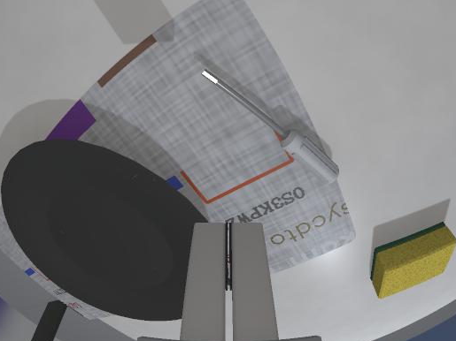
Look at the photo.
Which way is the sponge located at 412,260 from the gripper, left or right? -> right
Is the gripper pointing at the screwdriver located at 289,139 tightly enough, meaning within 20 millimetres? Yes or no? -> no
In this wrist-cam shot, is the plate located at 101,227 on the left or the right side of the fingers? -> left
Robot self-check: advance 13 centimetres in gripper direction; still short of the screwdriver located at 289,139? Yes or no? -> no
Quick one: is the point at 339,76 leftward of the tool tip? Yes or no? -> no
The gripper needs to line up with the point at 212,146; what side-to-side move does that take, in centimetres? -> 1 left
